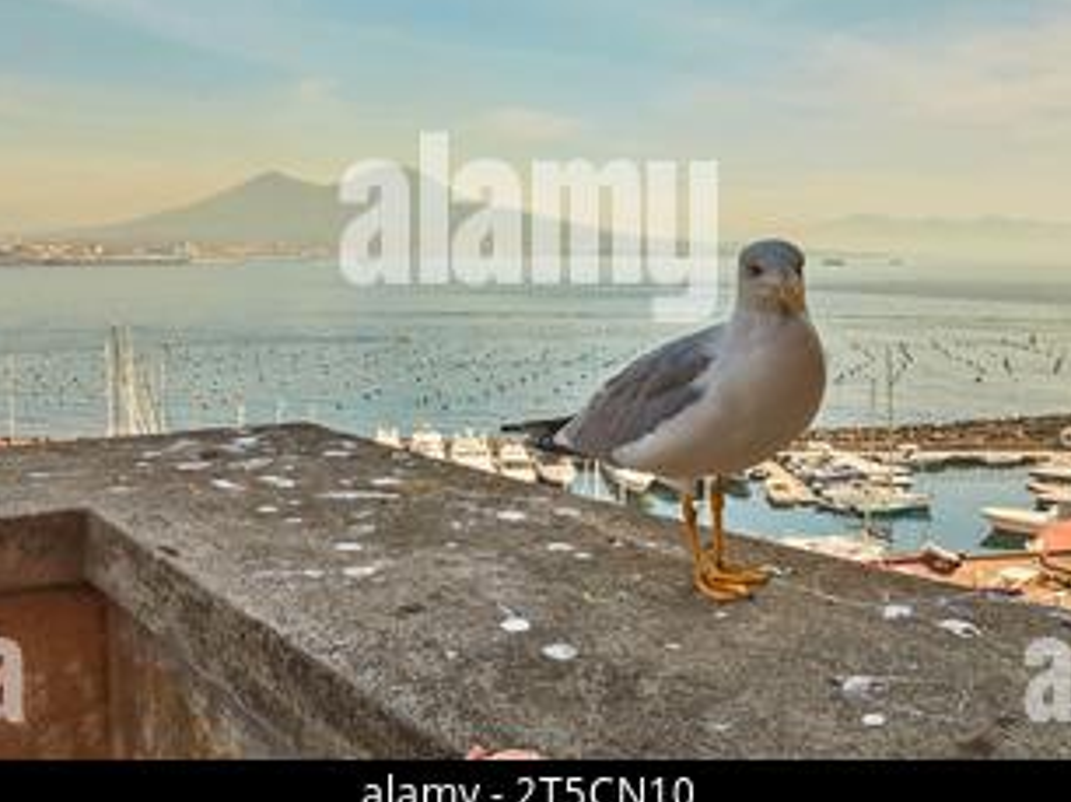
A straight line from the seagull at (712, 404) to pixel (71, 646) would be 0.99 m long.
The depth of the seagull is 1.34 m.
The estimated distance from pixel (50, 593) to pixel (778, 302) is 1.11 m.
Looking through the camera, pixel (782, 372) is about 1.32 m away.
